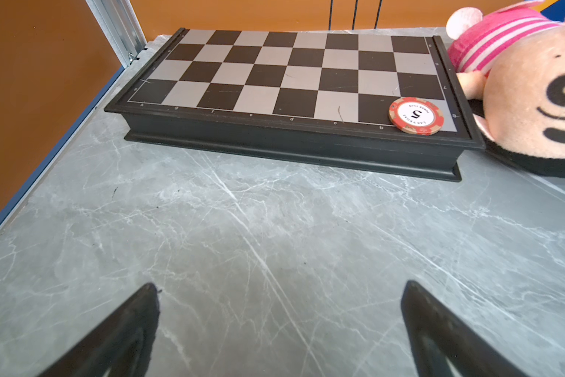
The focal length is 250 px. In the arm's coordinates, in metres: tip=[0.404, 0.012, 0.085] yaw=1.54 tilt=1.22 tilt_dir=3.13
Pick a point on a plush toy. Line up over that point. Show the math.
Plush toy: at (554, 78)
Where the gripper would land: (284, 336)
Offset right in the picture ≈ 0.180 m
Offset up in the picture ≈ 0.115 m
Picture right, in the arm's axes = (cos(yaw), sin(yaw)) = (cos(1.54), sin(1.54)) = (0.031, 1.000)
Picture up, in the arm's axes = (-sin(yaw), cos(yaw)) = (-1.000, 0.031)
Move = offset right × picture right + offset up × picture up = 0.180 × (0.031, 1.000) + 0.115 × (-1.000, 0.031) = (-0.109, 0.184) m
Goal = tip + move = (0.404, 0.012) + (-0.109, 0.184) = (0.295, 0.196) m
Distance to move = √((-0.109)² + 0.184²) = 0.214 m
Lined up before moving (within 0.02 m)? 0.214 ≥ 0.02, so no
